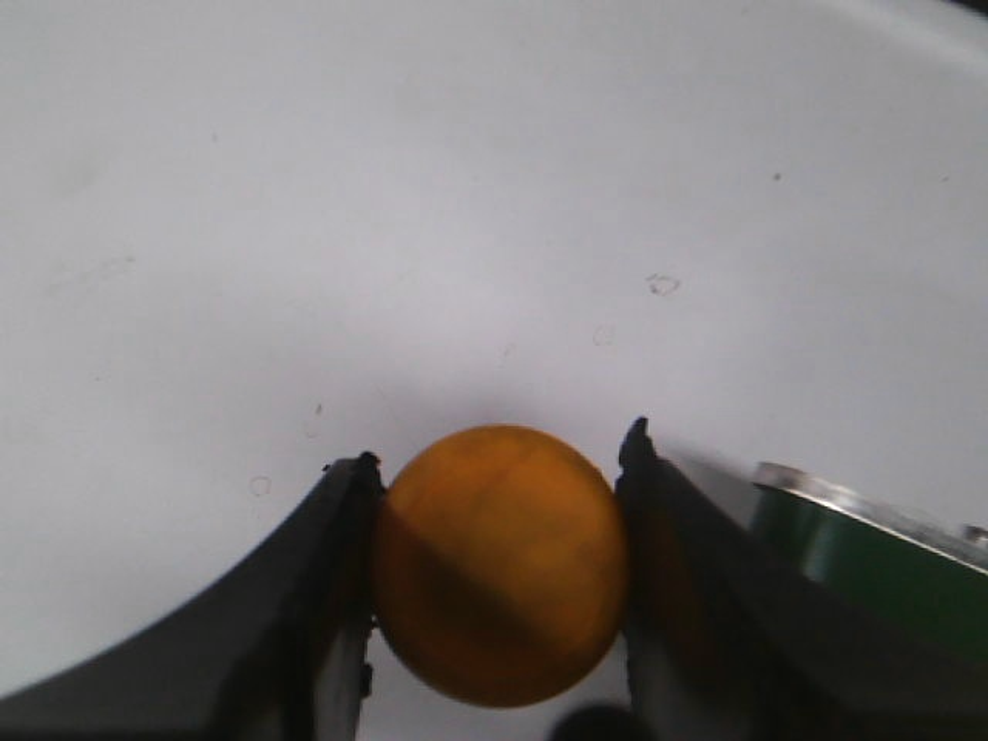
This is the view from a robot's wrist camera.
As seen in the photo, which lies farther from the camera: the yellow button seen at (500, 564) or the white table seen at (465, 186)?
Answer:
the white table
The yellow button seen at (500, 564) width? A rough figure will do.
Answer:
4 cm
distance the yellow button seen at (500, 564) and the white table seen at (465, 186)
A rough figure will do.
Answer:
roughly 14 cm
